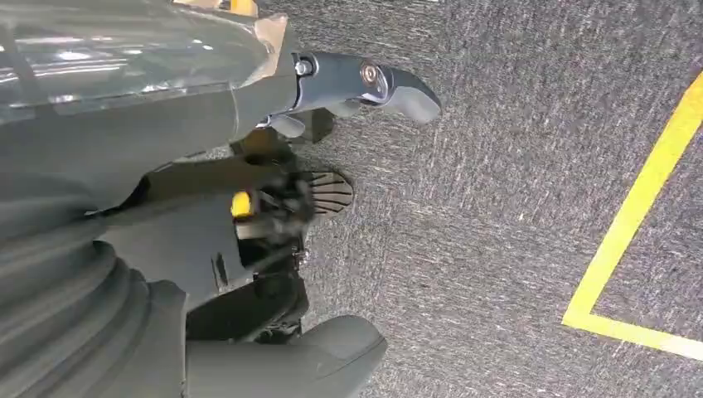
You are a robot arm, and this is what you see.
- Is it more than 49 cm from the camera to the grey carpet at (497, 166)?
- yes
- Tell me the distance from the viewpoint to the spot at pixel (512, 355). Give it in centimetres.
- 100.7 cm, roughly.
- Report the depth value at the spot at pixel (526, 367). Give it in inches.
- Looks like 40.1 in.
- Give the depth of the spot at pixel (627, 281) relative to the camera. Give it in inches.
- Roughly 33.3 in.
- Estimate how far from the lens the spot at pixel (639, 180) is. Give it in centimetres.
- Close to 74.5 cm.
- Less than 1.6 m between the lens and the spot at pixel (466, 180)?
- yes
